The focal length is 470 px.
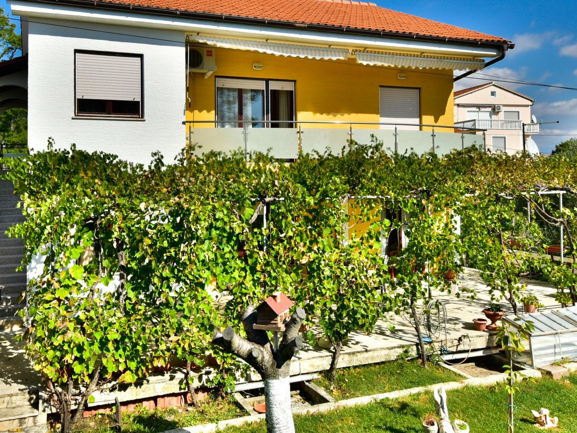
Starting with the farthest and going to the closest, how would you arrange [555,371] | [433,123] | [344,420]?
[433,123], [555,371], [344,420]

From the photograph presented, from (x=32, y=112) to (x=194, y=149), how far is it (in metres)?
4.69

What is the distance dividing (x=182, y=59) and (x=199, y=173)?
7.07 meters

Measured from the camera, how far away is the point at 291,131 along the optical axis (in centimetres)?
1524

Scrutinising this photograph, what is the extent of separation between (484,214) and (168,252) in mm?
8218

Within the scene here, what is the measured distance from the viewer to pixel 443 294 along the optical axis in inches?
642

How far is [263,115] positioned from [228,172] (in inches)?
358

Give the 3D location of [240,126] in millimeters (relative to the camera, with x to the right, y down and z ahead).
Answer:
(-1725, -3252, 16536)

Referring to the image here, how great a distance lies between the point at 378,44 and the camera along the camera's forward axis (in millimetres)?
16927

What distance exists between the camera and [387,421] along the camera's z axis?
8.79 meters

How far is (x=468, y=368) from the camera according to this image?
11.9 m

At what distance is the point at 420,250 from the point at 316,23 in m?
8.88

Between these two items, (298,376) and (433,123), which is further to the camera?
(433,123)

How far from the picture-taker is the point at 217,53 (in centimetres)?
1612

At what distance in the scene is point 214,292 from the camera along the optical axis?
995 centimetres

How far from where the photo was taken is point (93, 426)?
821 cm

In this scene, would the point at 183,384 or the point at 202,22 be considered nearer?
the point at 183,384

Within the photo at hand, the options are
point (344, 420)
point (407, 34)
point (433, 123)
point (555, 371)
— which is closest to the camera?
point (344, 420)

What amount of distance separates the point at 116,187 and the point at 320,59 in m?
12.4

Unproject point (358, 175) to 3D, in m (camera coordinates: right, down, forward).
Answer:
(1.48, -0.92, 10.25)

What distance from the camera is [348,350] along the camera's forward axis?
36.2 feet

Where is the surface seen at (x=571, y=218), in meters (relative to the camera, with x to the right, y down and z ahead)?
(8.06, -0.03, 14.49)

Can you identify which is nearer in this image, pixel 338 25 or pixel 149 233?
pixel 149 233
